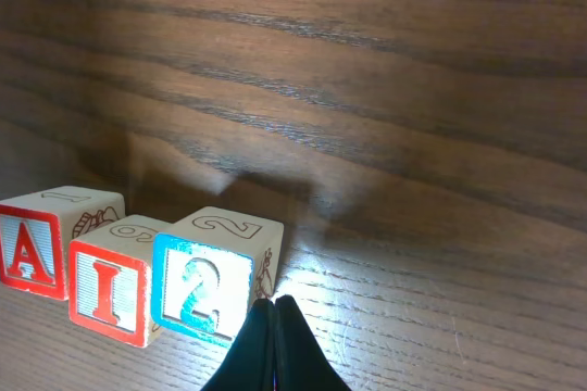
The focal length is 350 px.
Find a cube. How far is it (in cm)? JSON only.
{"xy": [215, 249], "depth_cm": 9.2}
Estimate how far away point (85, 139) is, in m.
0.135
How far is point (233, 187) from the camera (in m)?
0.120
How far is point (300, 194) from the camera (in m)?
0.114
